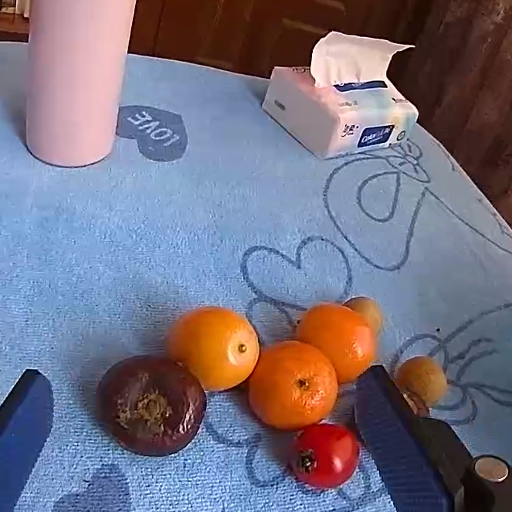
Which would be the incorrect pick if the instruction was 'take the one on the right in this view', the tissue pack or the dark purple fruit near (150, 401)? -> the dark purple fruit
Assuming the lens faces north, is the red tomato near (326, 450) west or east of the dark purple fruit near (150, 401)? -> east
Sorting objects by depth in ascending order, with depth measured from the camera, which comes first, the tissue pack or the red tomato near (326, 450)? -> the red tomato
